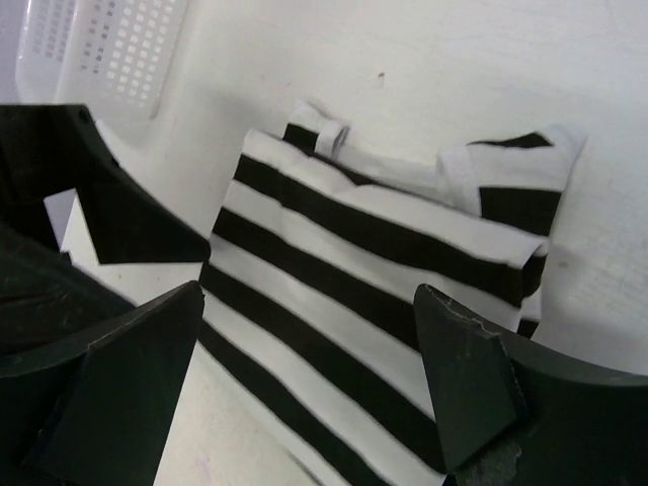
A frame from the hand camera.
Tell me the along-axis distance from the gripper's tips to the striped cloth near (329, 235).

63 mm

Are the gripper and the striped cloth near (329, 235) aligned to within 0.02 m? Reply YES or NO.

NO

